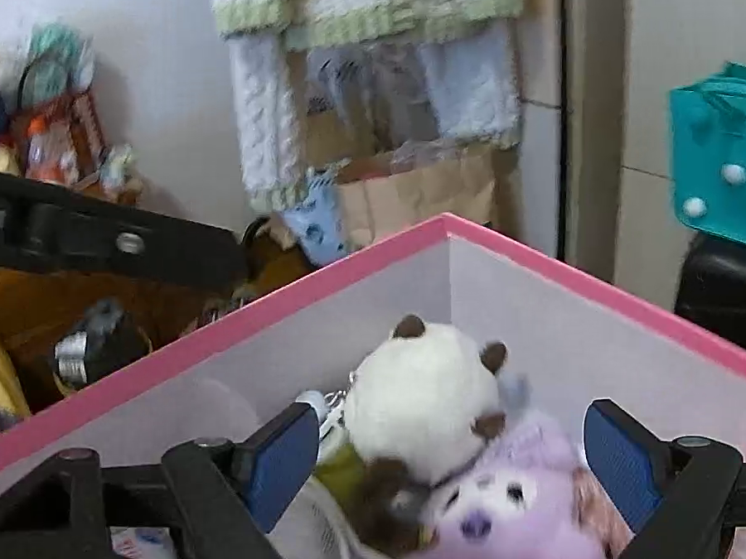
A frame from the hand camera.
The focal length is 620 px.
If this image were a map with north pointing up, which of the white plush at (415, 402) or the purple plush at (503, 525) would lie further north? Answer: The white plush
Which side of centre, left or right, is the only one the purple plush at (503, 525) is absent from? Answer: Left
